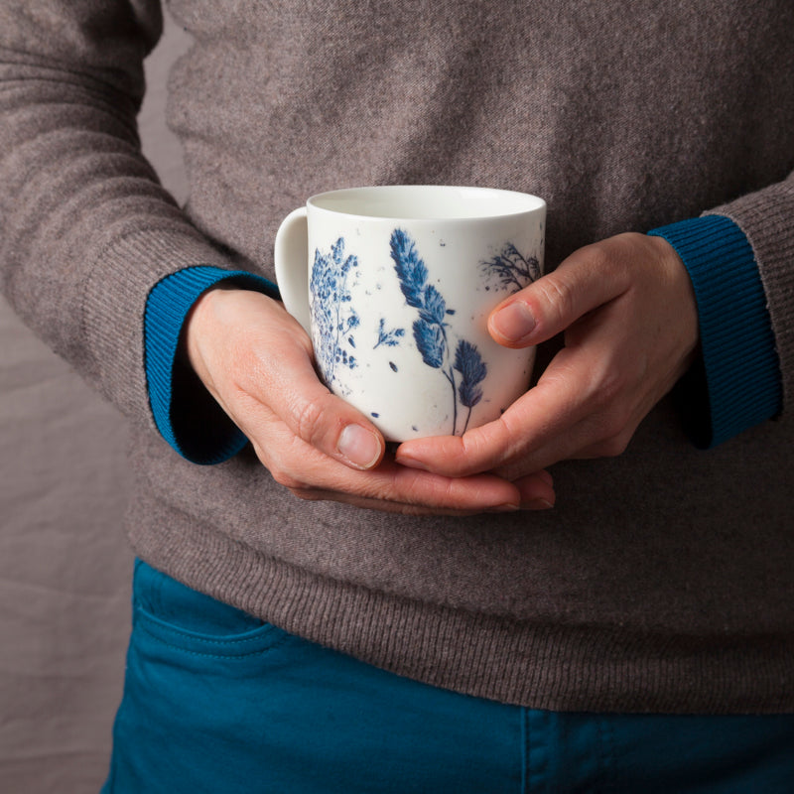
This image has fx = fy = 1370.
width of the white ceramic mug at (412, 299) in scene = 91 millimetres
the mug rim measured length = 87 millimetres
